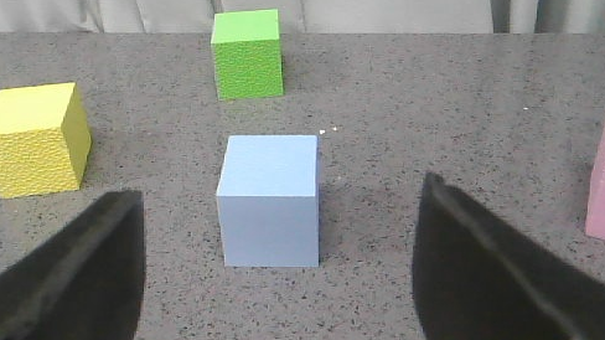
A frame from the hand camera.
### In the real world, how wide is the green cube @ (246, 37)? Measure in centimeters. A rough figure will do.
6 centimeters

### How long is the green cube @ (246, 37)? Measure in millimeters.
82 millimeters

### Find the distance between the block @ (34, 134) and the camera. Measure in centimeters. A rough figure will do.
44 centimeters

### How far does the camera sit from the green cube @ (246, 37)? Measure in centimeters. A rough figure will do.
53 centimeters

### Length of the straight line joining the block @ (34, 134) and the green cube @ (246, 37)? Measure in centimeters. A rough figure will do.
19 centimeters

